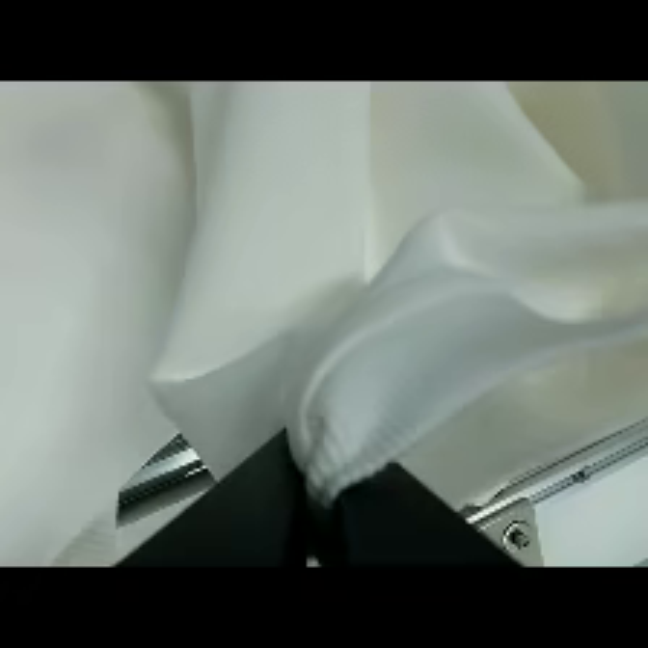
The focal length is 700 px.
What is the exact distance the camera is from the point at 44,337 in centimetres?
26.6

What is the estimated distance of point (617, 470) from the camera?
0.406 m

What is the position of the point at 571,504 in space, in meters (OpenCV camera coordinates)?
(0.155, 0.098, 0.401)

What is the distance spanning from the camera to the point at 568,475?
15.35 inches

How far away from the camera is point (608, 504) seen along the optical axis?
1.352ft

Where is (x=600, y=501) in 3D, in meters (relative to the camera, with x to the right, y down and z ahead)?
(0.175, 0.098, 0.408)

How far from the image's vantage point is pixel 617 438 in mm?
396

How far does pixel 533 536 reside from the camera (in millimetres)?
381

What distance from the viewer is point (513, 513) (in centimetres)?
37.4

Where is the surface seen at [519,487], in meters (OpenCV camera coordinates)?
(0.117, 0.083, 0.377)

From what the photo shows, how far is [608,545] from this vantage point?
0.421 meters

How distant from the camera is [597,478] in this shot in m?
0.402
